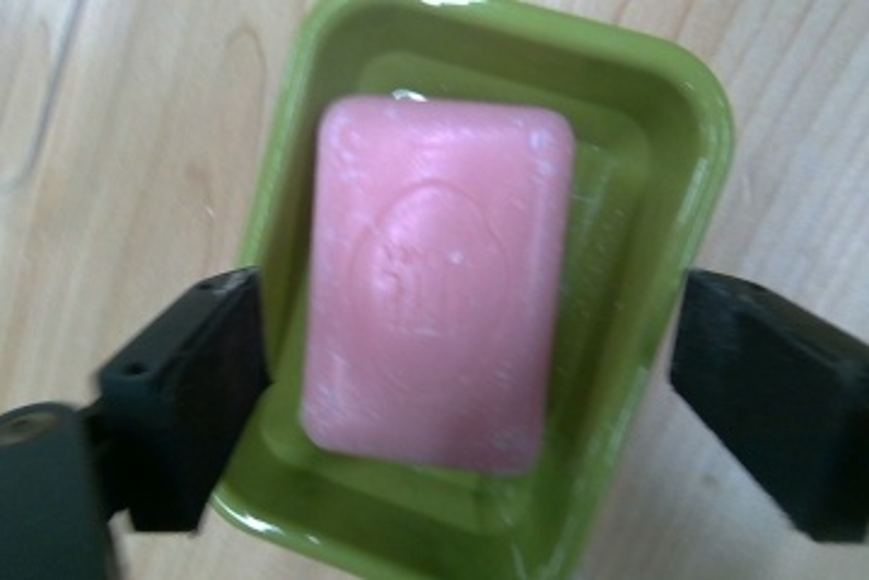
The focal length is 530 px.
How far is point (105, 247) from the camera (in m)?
0.158
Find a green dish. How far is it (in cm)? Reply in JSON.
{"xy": [392, 520], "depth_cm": 12.9}
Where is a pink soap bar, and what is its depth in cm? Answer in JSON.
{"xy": [445, 172], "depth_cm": 10.0}
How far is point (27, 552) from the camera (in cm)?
4.7
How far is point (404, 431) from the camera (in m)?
0.107
